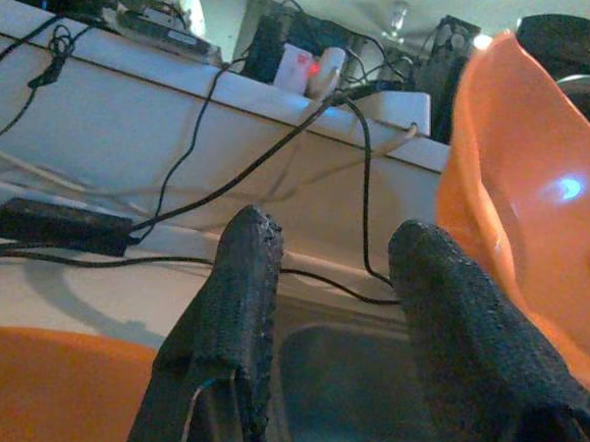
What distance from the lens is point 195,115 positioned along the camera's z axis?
1.504 ft

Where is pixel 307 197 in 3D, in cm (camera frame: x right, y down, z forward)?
(1.5, -2.9, 50.9)

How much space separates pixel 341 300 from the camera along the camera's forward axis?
529mm

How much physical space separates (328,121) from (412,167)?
0.130 meters

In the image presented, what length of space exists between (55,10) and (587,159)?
52.8 cm

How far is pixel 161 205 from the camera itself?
47.8 cm

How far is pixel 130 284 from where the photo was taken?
40.7 centimetres

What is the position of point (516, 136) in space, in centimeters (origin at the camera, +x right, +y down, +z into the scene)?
(14.9, -5.6, 27.1)

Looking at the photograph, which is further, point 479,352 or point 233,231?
point 233,231

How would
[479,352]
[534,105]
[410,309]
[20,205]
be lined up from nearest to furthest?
[479,352] → [410,309] → [534,105] → [20,205]

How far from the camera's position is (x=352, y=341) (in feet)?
1.590

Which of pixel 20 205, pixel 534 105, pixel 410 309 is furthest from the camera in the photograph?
pixel 20 205

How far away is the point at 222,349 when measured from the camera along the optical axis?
0.061 m

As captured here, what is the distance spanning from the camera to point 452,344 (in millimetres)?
66

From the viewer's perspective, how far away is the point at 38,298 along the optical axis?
1.107 feet

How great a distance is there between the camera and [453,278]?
72 mm

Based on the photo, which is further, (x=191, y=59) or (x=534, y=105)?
(x=191, y=59)

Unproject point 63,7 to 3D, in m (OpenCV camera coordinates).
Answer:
(-0.255, -0.235, 0.449)

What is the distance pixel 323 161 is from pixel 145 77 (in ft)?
0.721

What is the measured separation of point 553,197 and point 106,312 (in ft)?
1.181

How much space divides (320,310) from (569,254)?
28.3cm

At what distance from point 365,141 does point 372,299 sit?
0.221m

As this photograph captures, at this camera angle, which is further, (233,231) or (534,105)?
(534,105)
